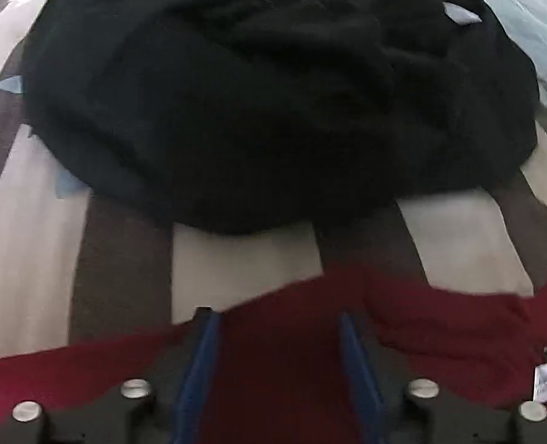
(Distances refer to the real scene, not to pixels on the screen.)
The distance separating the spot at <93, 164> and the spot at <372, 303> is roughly 5 inches.
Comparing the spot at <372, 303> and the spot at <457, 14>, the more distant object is the spot at <457, 14>.
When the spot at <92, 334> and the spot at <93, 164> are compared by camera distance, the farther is the spot at <93, 164>.
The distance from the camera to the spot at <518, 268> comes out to 6 inches.
